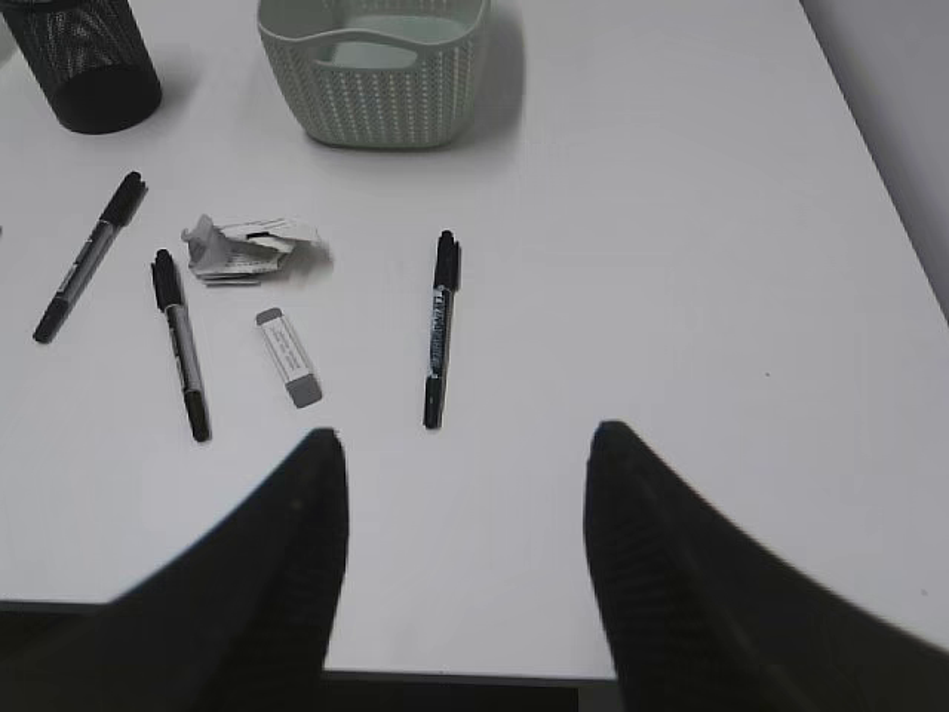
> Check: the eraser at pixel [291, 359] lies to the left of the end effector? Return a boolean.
true
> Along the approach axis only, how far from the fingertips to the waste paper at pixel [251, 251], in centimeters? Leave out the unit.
32.7
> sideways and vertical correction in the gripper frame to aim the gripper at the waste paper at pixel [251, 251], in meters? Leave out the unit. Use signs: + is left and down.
0.127, 0.068
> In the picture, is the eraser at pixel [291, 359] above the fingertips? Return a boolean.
true
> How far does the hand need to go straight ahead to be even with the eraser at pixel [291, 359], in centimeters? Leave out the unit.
25.4
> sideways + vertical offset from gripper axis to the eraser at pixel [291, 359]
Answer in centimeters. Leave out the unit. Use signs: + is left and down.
9.2, 10.5
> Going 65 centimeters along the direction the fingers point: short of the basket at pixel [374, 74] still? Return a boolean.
false
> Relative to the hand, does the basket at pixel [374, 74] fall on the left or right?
left
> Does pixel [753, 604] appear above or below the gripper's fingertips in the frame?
below
